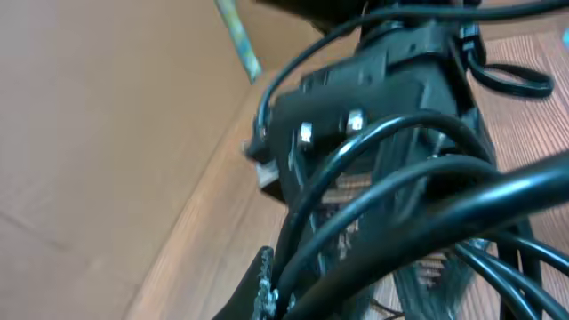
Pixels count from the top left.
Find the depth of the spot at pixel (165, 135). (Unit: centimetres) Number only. 64.4
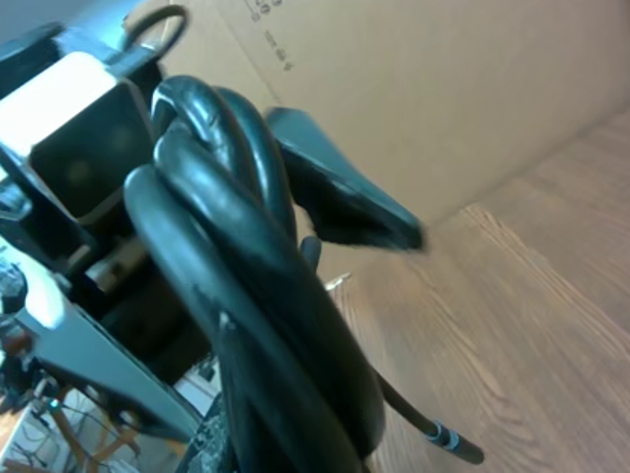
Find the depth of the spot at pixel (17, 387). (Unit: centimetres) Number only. 166.3
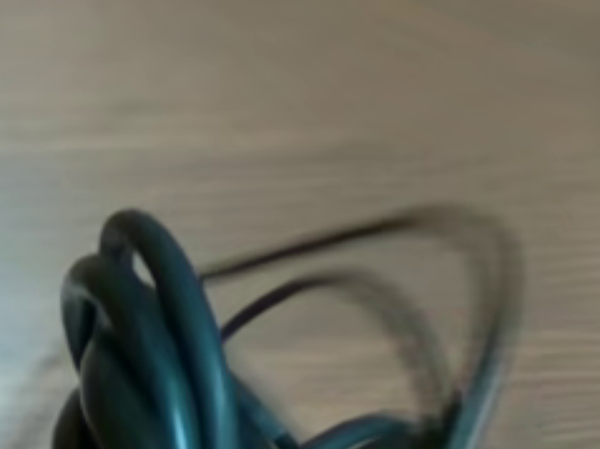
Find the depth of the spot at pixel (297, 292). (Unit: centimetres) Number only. 42.3
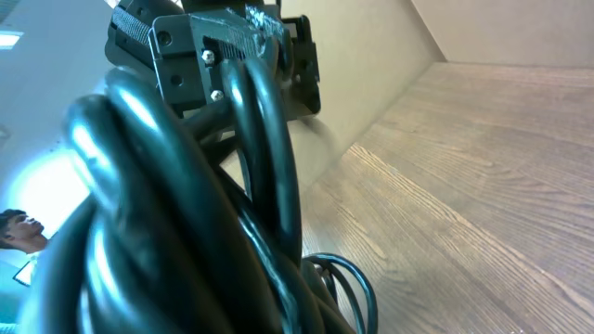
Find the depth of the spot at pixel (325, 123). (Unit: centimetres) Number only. 100.9
